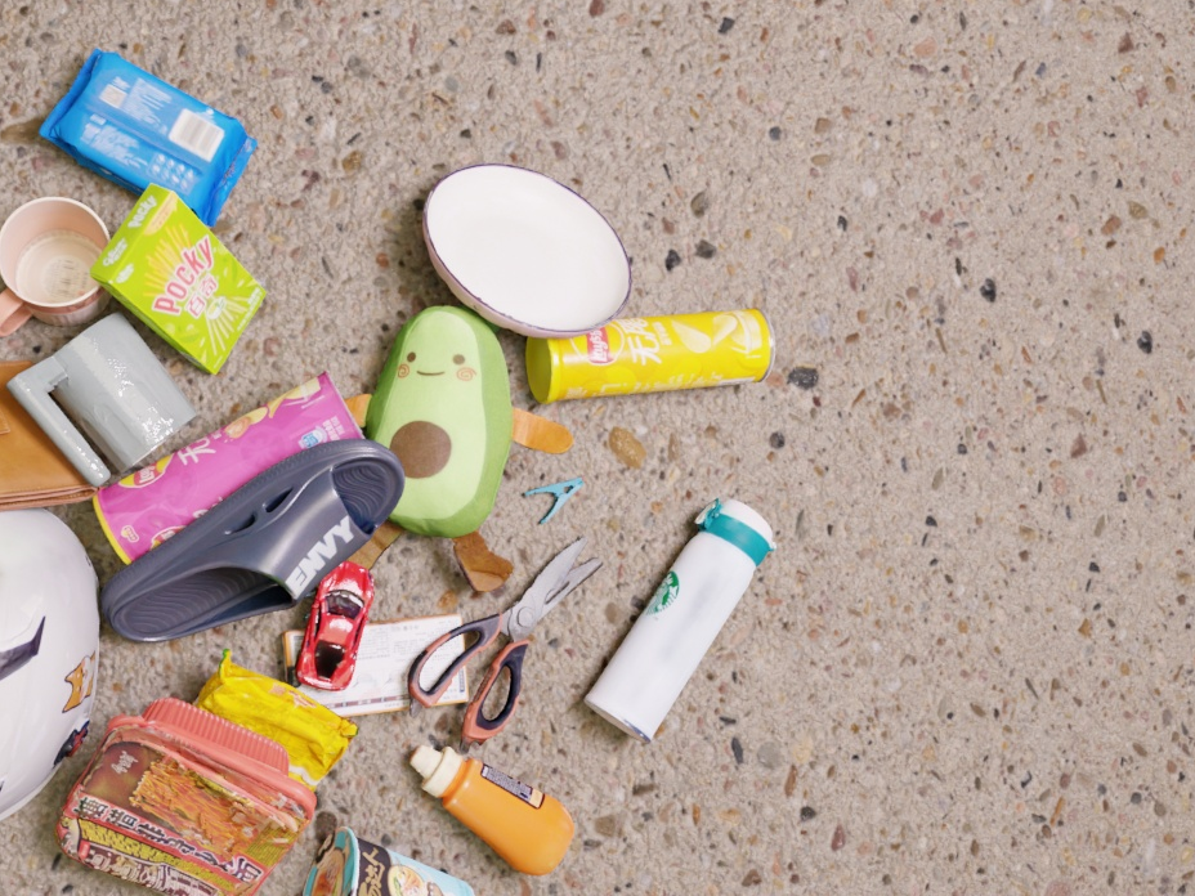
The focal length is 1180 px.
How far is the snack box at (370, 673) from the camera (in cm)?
99.8
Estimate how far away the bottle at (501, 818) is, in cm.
99.6
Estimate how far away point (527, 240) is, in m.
0.999
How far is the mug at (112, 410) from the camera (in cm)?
92.4
